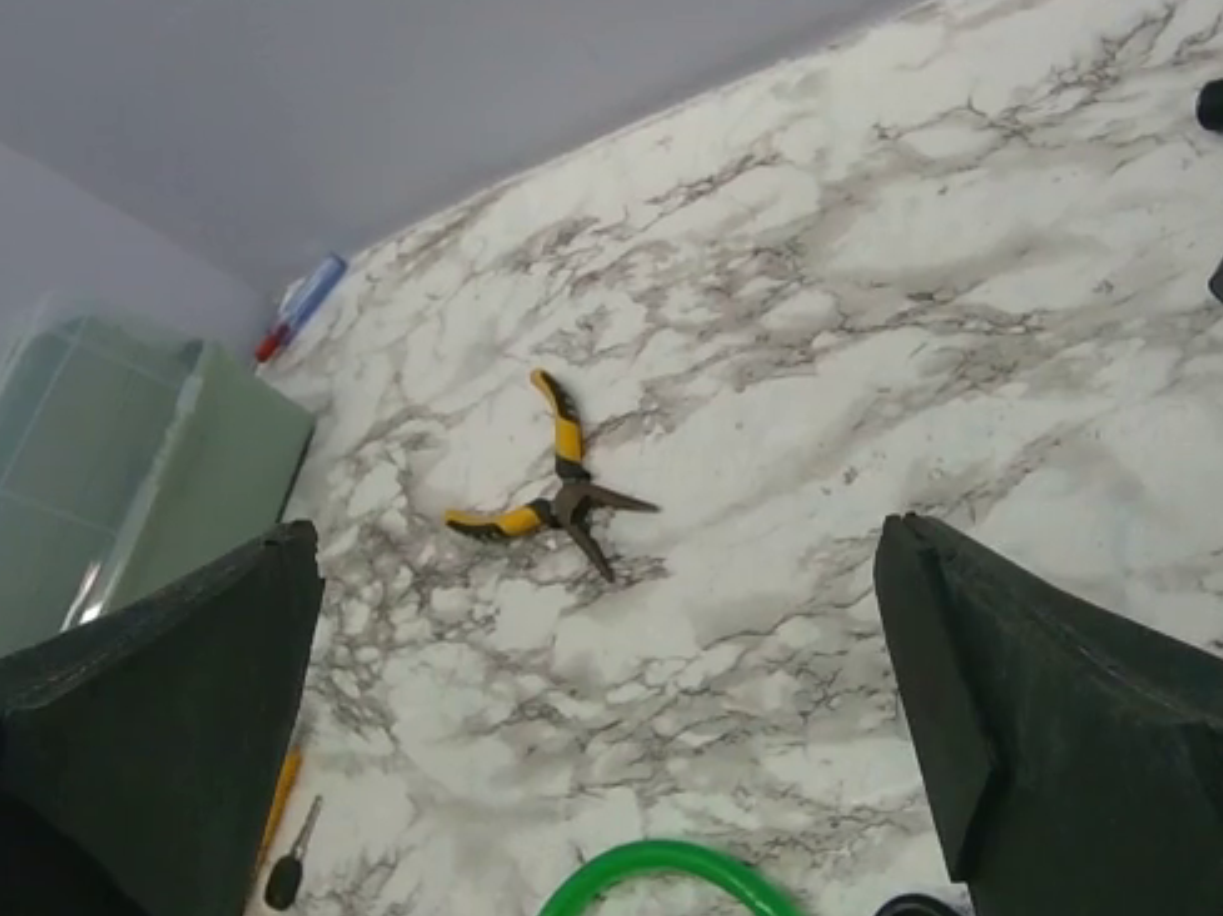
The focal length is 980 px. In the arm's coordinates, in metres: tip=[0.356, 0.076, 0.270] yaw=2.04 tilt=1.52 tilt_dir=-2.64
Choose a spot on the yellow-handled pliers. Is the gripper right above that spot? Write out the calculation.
Yellow-handled pliers: at (561, 511)
Where the gripper would land: (1124, 845)
Offset right in the image ≈ -0.236 m
Offset up in the image ≈ 0.205 m
Image right, in the arm's axes = (cos(yaw), sin(yaw)) = (cos(2.04), sin(2.04)) = (-0.452, 0.892)
Image up, in the arm's axes = (-sin(yaw), cos(yaw)) = (-0.892, -0.452)
Move = offset right × image right + offset up × image up = -0.236 × (-0.452, 0.892) + 0.205 × (-0.892, -0.452) = (-0.076, -0.303) m
Target = tip + move = (0.356, 0.076) + (-0.076, -0.303) = (0.280, -0.227) m
Distance to move = √((-0.076)² + (-0.303)²) = 0.312 m
Lined up (within 0.02 m)? 0.312 ≥ 0.02, so no
